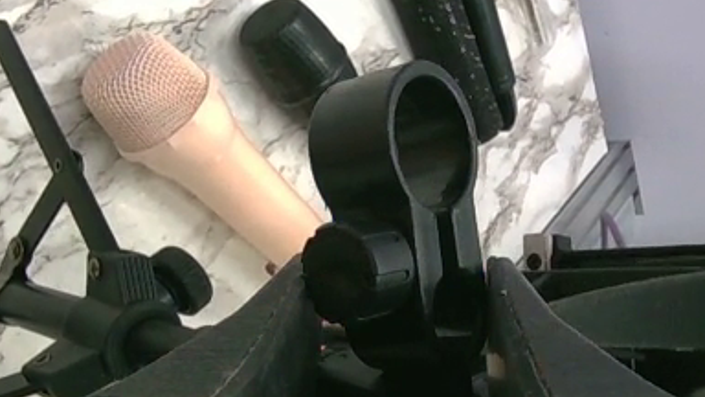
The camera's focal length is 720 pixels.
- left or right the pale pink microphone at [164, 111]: Left.
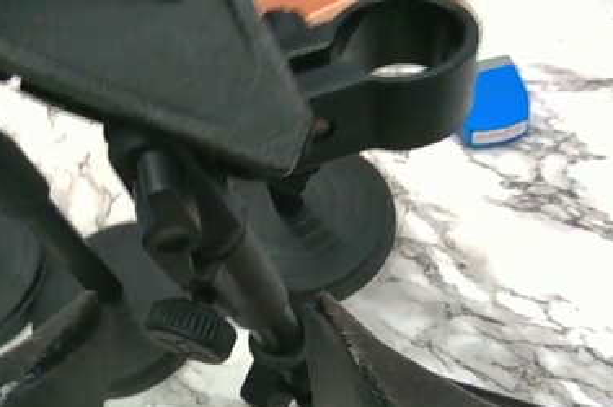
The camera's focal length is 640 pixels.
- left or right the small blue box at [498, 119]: Right.
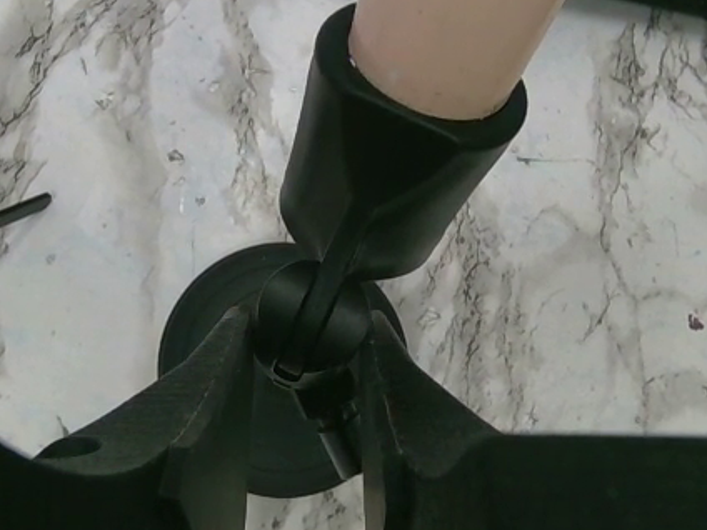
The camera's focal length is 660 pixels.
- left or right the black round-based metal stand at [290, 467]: Left.
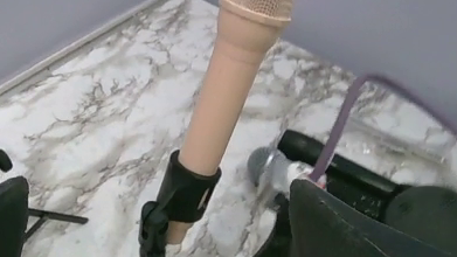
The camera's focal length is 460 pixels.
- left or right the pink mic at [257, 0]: Right.
